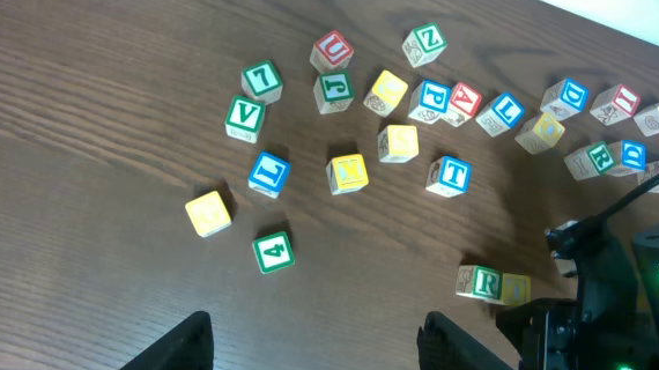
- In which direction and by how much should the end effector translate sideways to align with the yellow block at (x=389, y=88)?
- 7.5 centimeters right
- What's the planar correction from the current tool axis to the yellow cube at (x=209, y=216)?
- 8.9 centimeters left and 8.3 centimeters down
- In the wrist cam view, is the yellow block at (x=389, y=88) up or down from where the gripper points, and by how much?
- 0.8 centimeters up
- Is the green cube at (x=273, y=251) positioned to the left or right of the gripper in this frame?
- Left
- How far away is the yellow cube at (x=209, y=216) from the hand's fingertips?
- About 24.6 centimeters
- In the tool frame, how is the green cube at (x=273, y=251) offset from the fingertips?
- 3.5 centimeters left, 11.2 centimeters down and 20.5 centimeters forward
